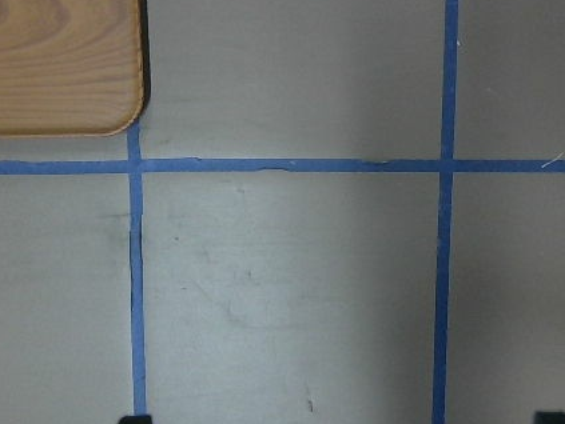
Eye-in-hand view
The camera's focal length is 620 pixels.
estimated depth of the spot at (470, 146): 19 inches.
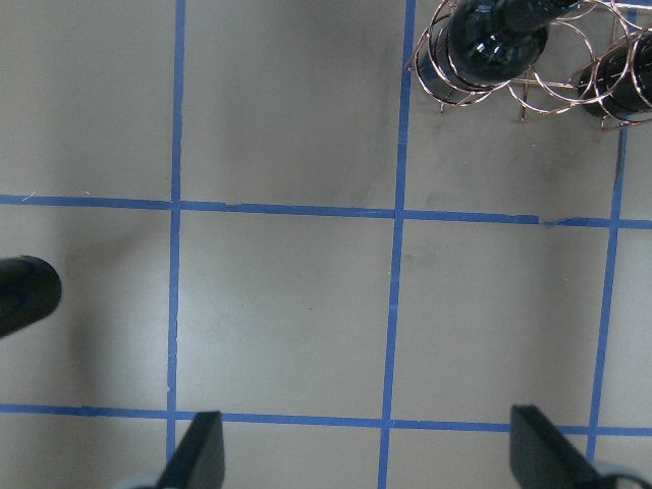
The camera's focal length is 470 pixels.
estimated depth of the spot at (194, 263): 21 inches.
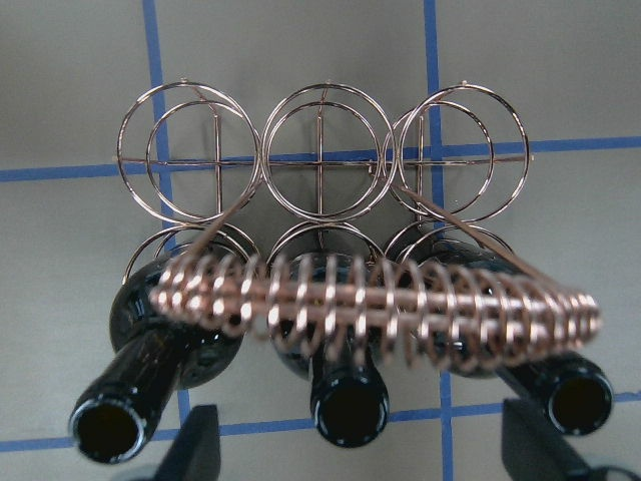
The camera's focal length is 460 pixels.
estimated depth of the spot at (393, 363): 17 inches.
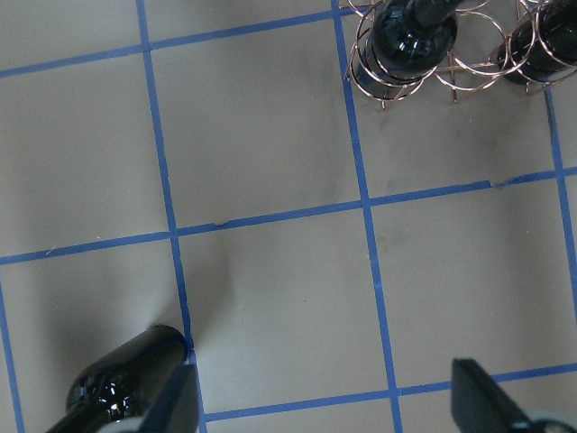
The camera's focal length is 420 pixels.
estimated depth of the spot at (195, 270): 21 inches.
